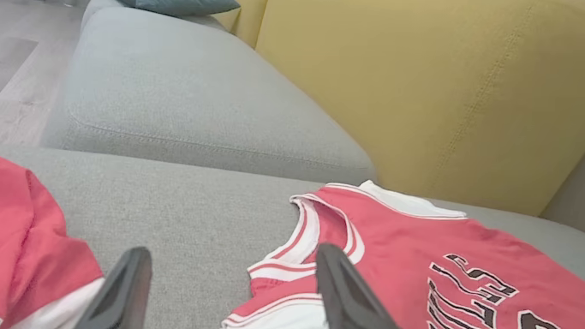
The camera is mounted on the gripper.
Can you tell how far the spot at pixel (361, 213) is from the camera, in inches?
about 16.4 inches
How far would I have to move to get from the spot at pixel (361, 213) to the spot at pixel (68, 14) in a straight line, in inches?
about 124.8 inches
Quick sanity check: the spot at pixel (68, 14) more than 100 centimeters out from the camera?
yep
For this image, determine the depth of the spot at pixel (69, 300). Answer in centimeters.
about 19.4 centimeters
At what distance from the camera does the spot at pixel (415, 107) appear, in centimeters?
about 79.4 centimeters
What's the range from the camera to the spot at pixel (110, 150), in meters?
about 0.566 meters
